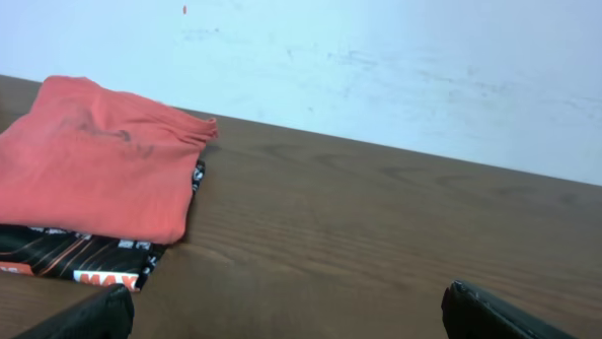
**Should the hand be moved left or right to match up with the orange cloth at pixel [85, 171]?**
left

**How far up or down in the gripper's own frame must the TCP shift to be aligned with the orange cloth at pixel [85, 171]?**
The gripper should go 2.0 inches down.

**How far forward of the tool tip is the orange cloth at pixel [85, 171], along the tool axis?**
About 8.0 inches, forward only.

